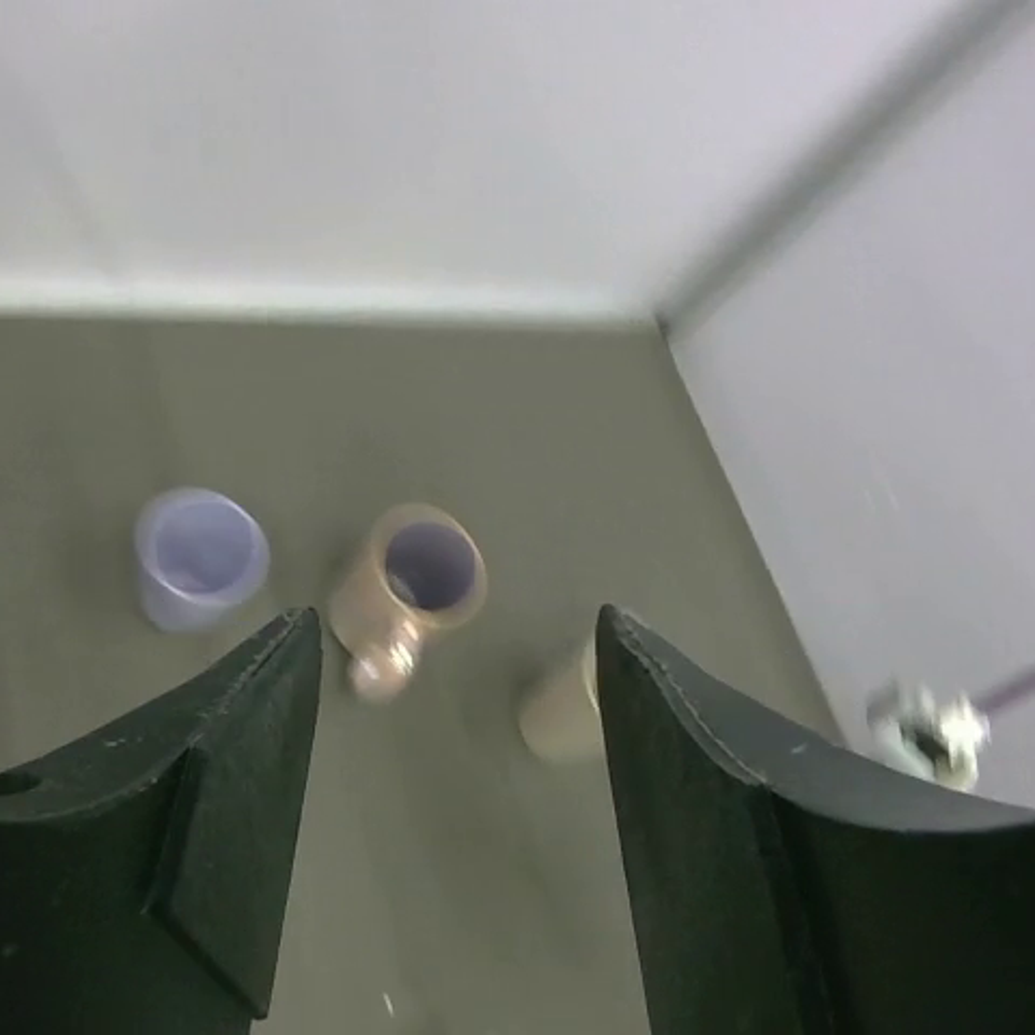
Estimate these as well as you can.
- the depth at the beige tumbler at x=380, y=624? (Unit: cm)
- 62 centimeters
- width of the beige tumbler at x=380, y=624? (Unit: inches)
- 3 inches
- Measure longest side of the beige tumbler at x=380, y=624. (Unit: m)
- 0.13 meters
